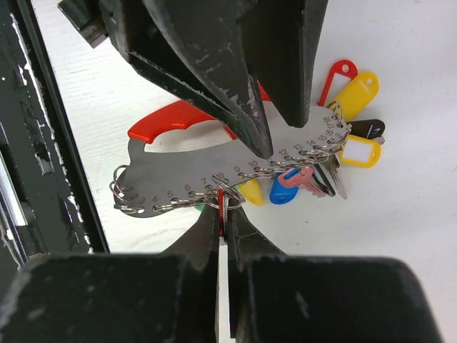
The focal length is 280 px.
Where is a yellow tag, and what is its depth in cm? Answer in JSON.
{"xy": [360, 91], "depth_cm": 20.5}
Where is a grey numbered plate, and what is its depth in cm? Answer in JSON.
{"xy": [156, 178], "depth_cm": 15.1}
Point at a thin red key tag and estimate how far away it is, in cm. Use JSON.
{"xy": [343, 67], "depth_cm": 21.0}
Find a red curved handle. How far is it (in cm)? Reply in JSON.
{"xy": [178, 116], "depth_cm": 18.6}
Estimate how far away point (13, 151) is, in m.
0.224
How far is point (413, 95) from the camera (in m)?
0.214
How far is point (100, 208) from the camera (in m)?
0.233
